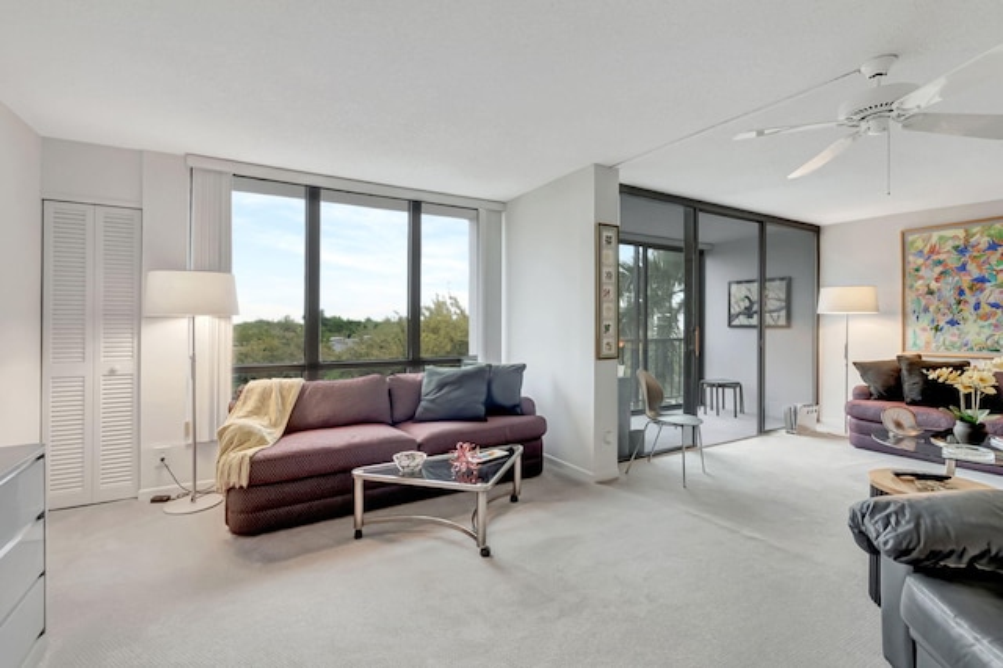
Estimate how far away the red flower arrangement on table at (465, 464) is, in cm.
289.8
